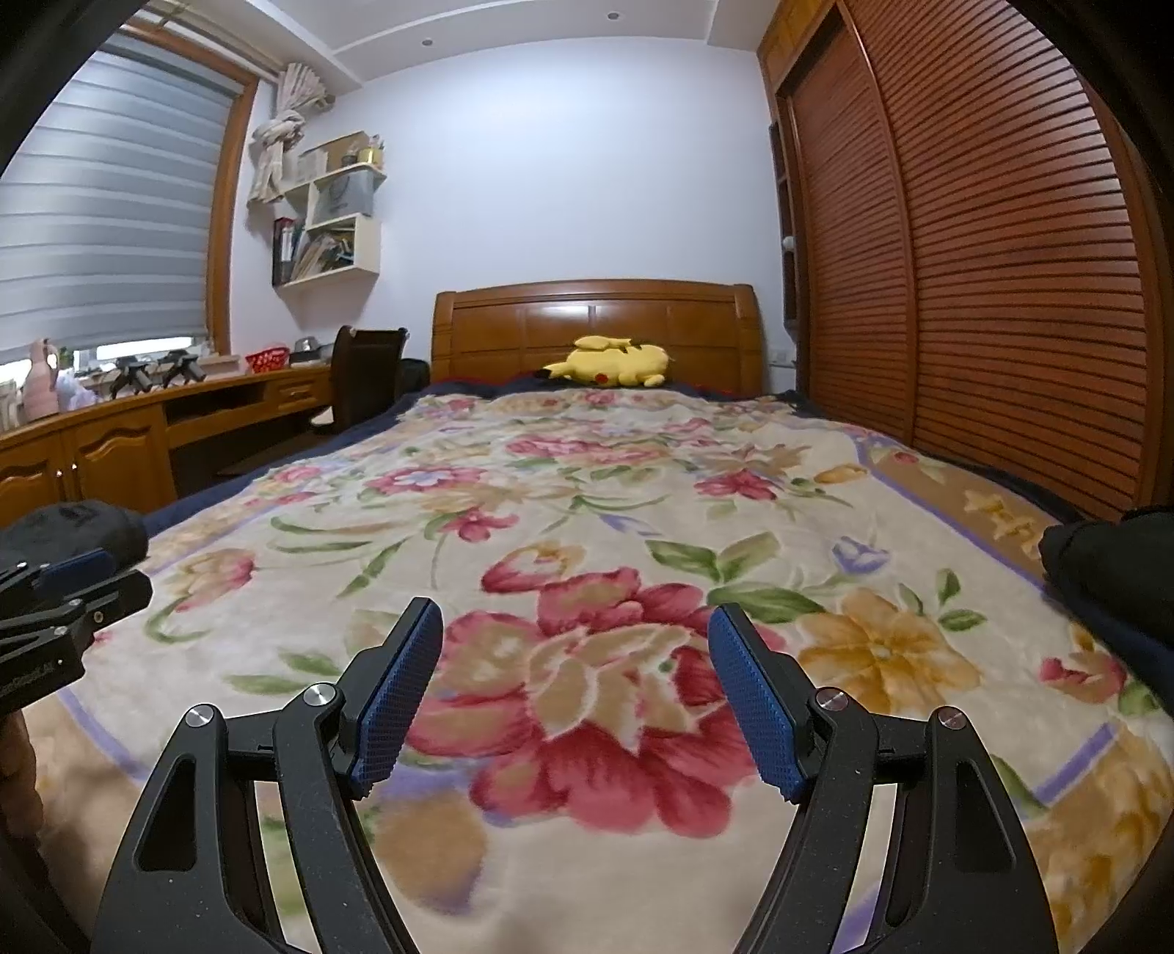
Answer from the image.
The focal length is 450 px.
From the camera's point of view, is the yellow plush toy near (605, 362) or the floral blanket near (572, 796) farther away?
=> yellow plush toy
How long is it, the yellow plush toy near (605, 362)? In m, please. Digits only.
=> 0.39
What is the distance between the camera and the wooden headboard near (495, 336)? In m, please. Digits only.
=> 1.91
